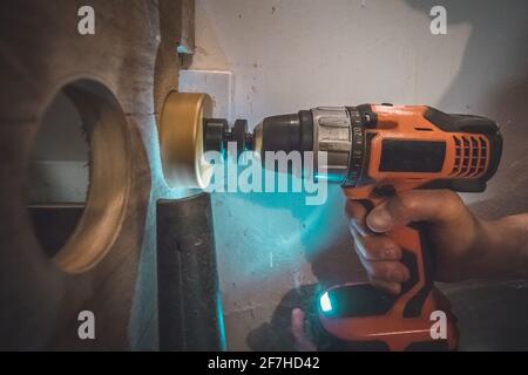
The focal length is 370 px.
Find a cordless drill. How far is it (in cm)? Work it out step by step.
Position in the image: (373, 179)
Edges: (364, 104), (406, 348)
Size in pixels = √((406 − 364)² + (348 − 104)²) = 248 px
Actual size ≈ 21.2 cm
Depth = focal length × actual size ÷ size in pixels = 370 × 21.2 ÷ 248 = 31.6 cm
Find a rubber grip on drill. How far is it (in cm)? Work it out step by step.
Position in the image: (413, 263)
Edges: (378, 202), (419, 314)
Size in pixels = √((419 − 378)² + (314 − 202)²) = 119 px
Actual size ≈ 11.2 cm
Depth = focal length × actual size ÷ size in pixels = 370 × 11.2 ÷ 119 = 34.8 cm
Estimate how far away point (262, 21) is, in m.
0.391
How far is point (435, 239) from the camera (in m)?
0.361
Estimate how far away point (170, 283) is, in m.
0.326
